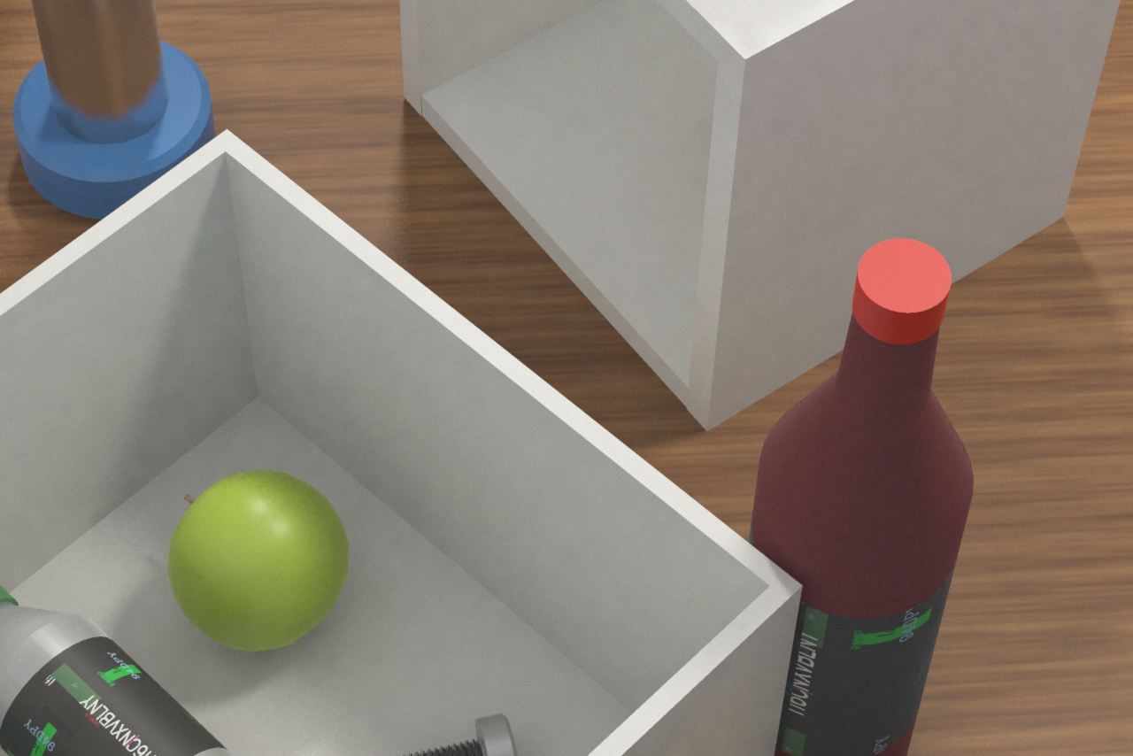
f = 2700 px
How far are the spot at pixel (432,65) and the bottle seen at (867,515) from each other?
Around 432 millimetres.
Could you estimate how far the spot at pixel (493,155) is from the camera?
Around 1262 millimetres.
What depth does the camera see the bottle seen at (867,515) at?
Around 923 millimetres.
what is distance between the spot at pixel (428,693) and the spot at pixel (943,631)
Around 217 millimetres.
